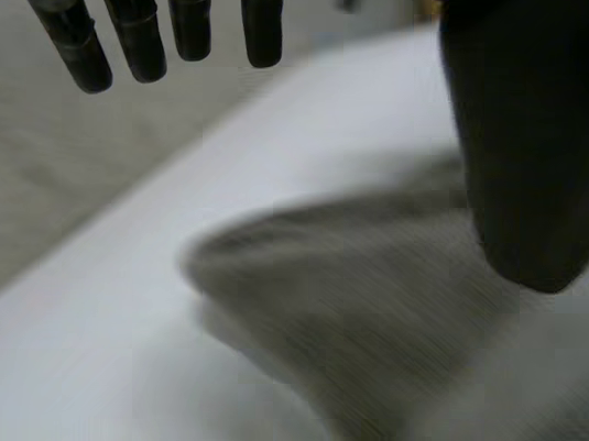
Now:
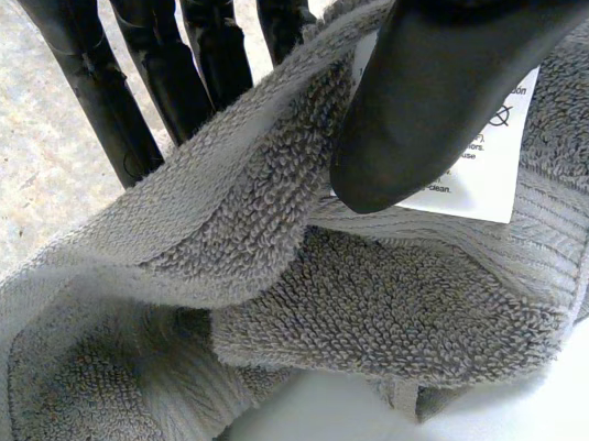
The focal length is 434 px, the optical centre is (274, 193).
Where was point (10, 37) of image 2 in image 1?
out of view
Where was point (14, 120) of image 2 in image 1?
out of view
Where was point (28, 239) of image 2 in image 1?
out of view
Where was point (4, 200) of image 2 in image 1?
out of view
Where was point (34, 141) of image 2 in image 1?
out of view
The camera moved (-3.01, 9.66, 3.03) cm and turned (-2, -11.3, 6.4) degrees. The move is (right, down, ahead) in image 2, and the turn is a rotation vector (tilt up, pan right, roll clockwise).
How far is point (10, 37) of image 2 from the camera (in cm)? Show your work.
In image 1: out of view, so can't triangulate
Estimated depth ≈ 55.7 cm
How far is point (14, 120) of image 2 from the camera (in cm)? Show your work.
In image 1: out of view, so can't triangulate
Estimated depth ≈ 56.2 cm
